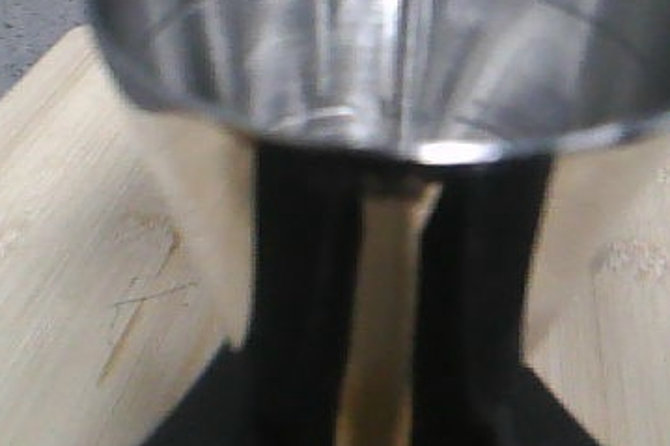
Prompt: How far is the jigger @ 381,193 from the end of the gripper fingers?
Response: 74 mm.

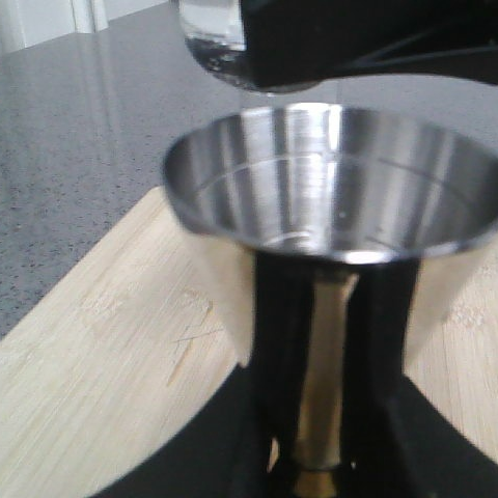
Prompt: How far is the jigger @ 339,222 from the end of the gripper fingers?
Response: 45 mm.

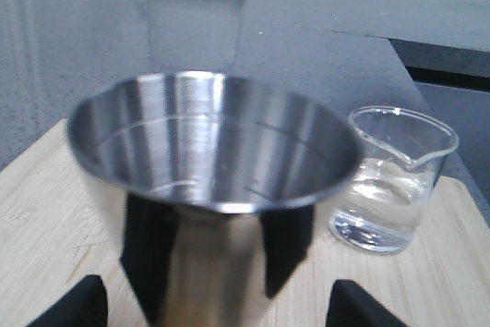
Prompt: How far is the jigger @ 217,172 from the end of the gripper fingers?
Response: 40 mm.

